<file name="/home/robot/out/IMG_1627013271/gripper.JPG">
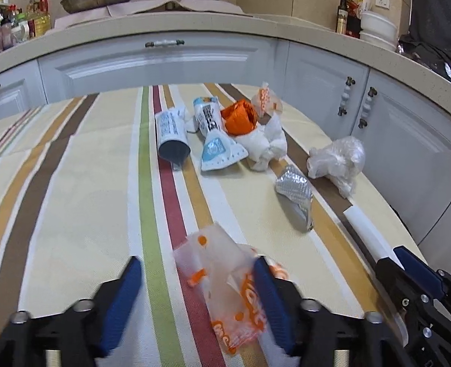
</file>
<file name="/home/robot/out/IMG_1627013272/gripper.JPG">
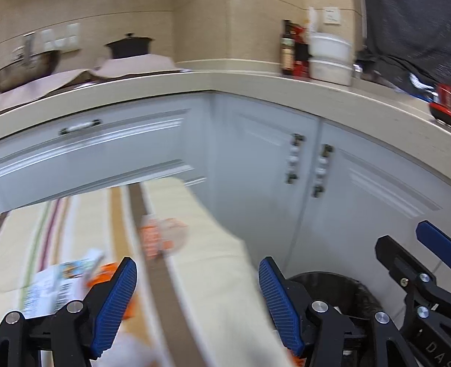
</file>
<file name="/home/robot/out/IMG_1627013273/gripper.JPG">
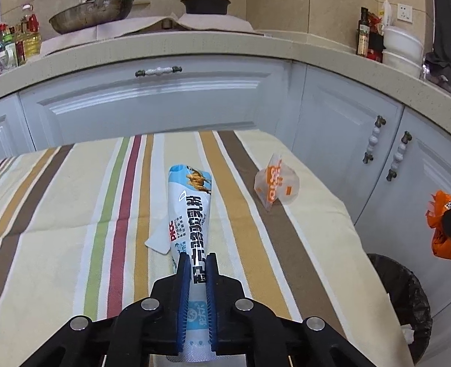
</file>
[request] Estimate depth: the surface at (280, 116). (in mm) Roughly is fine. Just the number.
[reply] 751
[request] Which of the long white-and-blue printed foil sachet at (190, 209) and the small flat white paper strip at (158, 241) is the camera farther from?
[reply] small flat white paper strip
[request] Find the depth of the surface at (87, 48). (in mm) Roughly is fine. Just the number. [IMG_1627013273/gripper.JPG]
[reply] 402
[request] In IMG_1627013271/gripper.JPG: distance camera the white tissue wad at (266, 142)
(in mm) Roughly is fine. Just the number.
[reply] 205
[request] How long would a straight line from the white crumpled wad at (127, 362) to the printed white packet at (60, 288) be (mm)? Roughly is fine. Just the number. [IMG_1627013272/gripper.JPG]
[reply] 103
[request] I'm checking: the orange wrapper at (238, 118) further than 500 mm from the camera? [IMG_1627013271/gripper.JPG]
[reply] nope
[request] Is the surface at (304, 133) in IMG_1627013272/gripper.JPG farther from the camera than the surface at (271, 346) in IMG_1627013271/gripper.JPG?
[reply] yep
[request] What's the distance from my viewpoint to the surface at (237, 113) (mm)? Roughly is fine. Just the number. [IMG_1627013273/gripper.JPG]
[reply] 689
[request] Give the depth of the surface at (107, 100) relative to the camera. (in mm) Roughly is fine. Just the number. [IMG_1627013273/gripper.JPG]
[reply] 513
